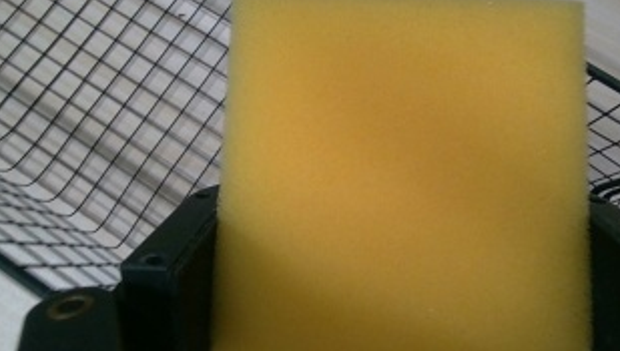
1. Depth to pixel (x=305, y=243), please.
7.4 cm
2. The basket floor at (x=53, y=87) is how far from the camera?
23.0 cm
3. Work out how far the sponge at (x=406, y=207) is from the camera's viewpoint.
7.3 cm
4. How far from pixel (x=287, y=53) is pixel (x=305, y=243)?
3.3 cm
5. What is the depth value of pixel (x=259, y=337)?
7.4 cm
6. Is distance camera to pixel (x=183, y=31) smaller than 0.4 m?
Yes
